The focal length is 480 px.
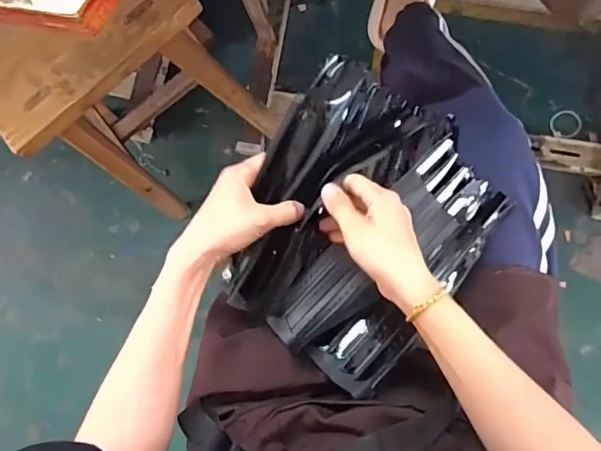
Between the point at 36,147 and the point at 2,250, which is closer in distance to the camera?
the point at 36,147

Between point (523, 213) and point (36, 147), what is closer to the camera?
point (523, 213)

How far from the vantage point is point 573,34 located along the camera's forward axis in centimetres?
103.7

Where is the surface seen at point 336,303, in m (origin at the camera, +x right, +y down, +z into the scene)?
(0.035, 0.076, 0.465)

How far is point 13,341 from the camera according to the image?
112.2 centimetres

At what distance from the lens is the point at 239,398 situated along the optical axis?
46.0 cm

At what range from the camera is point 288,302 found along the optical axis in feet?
1.526

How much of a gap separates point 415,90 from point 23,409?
1.146 m

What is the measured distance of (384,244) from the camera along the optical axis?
1.217 ft

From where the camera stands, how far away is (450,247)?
0.477m

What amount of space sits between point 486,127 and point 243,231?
30.1 cm

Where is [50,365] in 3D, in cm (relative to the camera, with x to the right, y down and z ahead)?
(-60.6, 33.8, 115.0)

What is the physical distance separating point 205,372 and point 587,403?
2.885ft

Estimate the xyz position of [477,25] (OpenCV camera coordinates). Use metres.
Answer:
(0.388, -0.440, 1.062)

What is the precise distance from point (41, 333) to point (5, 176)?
1.287 feet

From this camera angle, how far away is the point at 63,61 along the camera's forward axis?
61.4cm

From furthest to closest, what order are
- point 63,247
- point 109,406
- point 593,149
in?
point 63,247, point 593,149, point 109,406

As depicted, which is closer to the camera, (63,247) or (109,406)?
(109,406)

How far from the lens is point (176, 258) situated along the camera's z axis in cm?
39.5

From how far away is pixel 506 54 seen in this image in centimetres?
108.0

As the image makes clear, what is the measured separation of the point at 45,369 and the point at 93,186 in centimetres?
46.2

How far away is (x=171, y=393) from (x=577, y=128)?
0.989 metres

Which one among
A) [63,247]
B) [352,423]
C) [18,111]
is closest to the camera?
[352,423]
